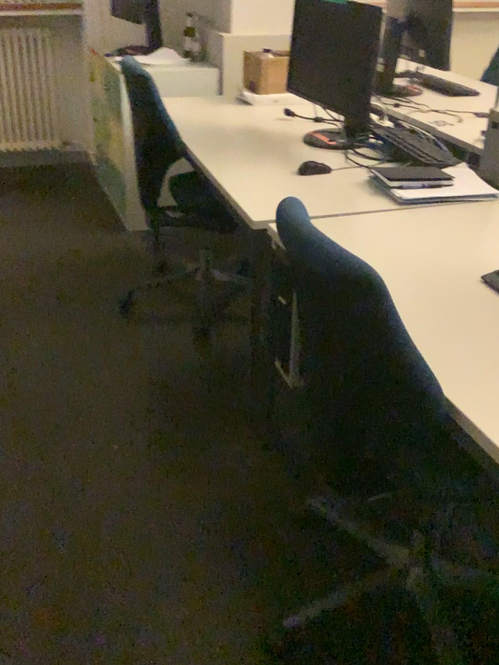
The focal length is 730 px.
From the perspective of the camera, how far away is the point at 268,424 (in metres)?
2.34

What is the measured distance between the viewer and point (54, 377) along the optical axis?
8.33ft

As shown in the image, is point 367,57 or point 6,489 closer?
point 6,489

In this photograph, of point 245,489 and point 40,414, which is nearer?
point 245,489

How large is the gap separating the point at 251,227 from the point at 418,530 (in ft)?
3.04

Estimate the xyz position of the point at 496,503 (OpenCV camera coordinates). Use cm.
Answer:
(70, 48, 208)

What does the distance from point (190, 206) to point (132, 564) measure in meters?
1.41

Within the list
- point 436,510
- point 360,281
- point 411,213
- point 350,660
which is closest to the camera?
point 360,281

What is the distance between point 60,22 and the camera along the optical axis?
173 inches

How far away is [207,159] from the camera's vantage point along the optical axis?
2.39 m

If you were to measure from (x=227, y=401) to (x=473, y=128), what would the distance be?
1.48 m

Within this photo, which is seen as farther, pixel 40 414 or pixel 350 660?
pixel 40 414

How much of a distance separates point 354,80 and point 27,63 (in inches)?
109

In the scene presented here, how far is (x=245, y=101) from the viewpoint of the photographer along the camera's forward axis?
128 inches

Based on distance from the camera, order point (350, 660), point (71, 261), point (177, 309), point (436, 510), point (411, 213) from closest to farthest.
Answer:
1. point (350, 660)
2. point (436, 510)
3. point (411, 213)
4. point (177, 309)
5. point (71, 261)

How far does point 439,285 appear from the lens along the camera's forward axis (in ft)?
5.29

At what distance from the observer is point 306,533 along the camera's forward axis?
1948 millimetres

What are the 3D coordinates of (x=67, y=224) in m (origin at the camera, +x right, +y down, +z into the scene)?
(-0.96, -0.58, 3.81)

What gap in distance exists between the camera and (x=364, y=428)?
146 cm

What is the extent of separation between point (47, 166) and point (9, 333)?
2.18 m

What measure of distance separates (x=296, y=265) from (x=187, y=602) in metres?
0.97

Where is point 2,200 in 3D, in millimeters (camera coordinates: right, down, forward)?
(-1422, -763, 4130)

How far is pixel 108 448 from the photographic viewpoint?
2.22 metres
